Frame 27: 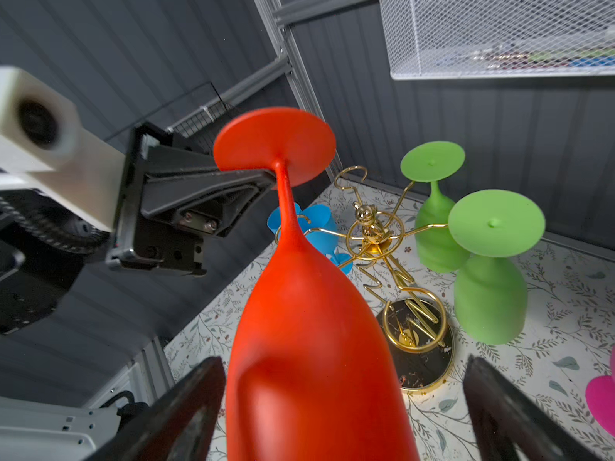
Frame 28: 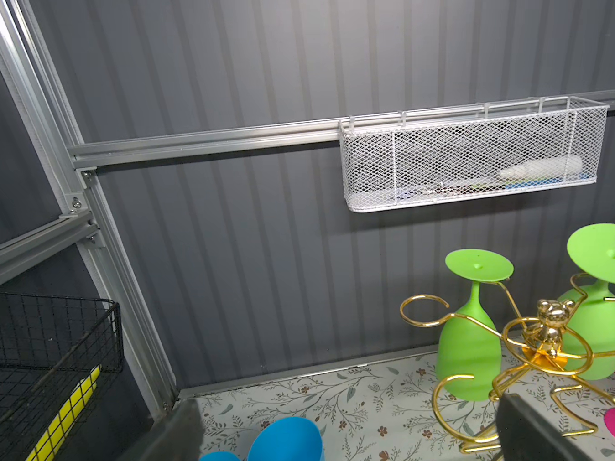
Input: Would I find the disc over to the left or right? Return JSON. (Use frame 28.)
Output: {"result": "right"}
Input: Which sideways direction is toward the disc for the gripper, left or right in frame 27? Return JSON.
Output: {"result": "right"}
